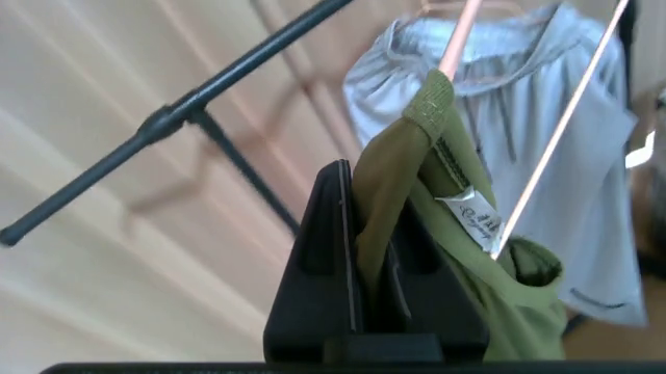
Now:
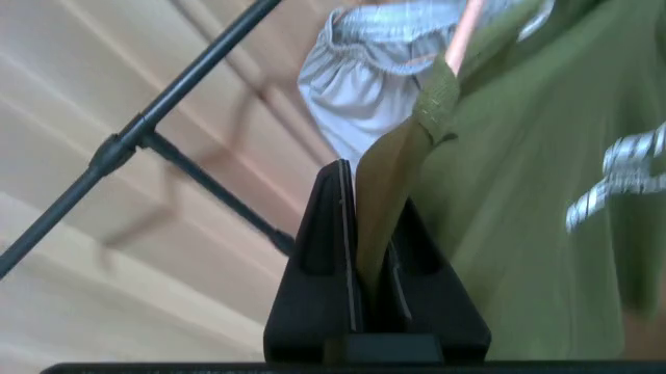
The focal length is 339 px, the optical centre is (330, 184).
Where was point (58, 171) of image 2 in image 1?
[101, 131]
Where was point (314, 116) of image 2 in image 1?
[353, 118]
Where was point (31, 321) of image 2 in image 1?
[50, 270]
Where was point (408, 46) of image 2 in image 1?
[465, 66]
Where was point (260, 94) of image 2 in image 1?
[306, 87]
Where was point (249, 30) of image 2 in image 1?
[314, 25]
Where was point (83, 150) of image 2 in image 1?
[128, 114]
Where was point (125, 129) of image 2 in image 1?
[177, 102]
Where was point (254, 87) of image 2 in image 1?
[301, 81]
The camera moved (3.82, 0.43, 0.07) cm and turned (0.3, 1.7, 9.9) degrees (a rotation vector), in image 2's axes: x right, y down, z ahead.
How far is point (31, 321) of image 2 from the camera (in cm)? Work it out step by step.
In image 1: (50, 270)
Lens distortion: small
Without the rotation = (50, 270) rotated by (-0.3, -1.7, -9.9) degrees = (52, 323)
Disparity in x = 52 - 31 = 21 px
Pixels from centre = 52 - 330 = -278 px
Depth = (focal length * move right - pixels from centre * move ahead) / disparity = (339 * 3.82 - (-278) * 0.07) / 21 = (1294.98 - (-19.46)) / 21 = 1314.44 / 21 = 62.6 cm
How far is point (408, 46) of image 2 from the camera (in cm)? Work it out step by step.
In image 1: (465, 66)
Lens distortion: small
Without the rotation = (465, 66) rotated by (-0.3, -1.7, -9.9) degrees = (432, 49)
Disparity in x = 432 - 408 = 24 px
Pixels from centre = 432 - 330 = 102 px
Depth = (focal length * move right - pixels from centre * move ahead) / disparity = (339 * 3.82 - 102 * 0.07) / 24 = (1294.98 - 7.14) / 24 = 1287.84 / 24 = 53.7 cm
